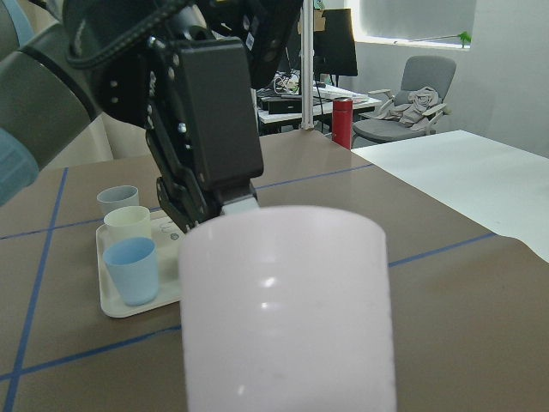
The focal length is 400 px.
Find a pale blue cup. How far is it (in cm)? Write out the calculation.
Position in the image: (135, 281)
Endpoints: (124, 240), (150, 300)
Apparent size = √((150 − 124)² + (300 − 240)²) = 65 px
Real size ≈ 10.1 cm
Depth = focal length × real size ÷ apparent size = 400 × 10.1 ÷ 65 = 62.2 cm
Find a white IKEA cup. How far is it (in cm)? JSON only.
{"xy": [286, 302], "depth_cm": 12.9}
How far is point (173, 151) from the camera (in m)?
0.221
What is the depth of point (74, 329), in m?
0.569
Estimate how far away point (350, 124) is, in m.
1.265
